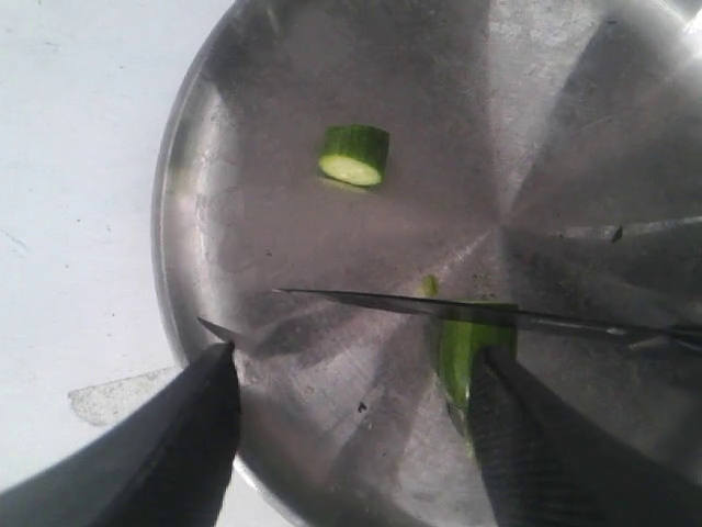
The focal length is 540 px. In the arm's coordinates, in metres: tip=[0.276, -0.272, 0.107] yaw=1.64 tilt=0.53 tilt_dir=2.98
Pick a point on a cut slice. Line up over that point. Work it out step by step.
Cut slice: pixel (353, 154)
Where the gripper would land: (326, 361)
Gap right in the picture: about 0.004 m
Gap up in the picture: about 0.065 m
Picture right, in the arm's axes = (cos(yaw), sin(yaw)) = (cos(1.64), sin(1.64)) = (-0.069, 0.998)
Picture up, in the arm's axes = (-sin(yaw), cos(yaw)) = (-0.998, -0.069)
Move = gap right * picture right + gap up * picture up = 0.004 * (-0.069, 0.998) + 0.065 * (-0.998, -0.069) = (-0.065, 0.000) m
Target = tip + move = (0.276, -0.272) + (-0.065, 0.000) = (0.211, -0.272) m
Distance to move = sqrt((-0.065)^2 + 0.000^2) = 0.065 m
Lined up already (within 0.02 m)? 0.065 >= 0.02, so no
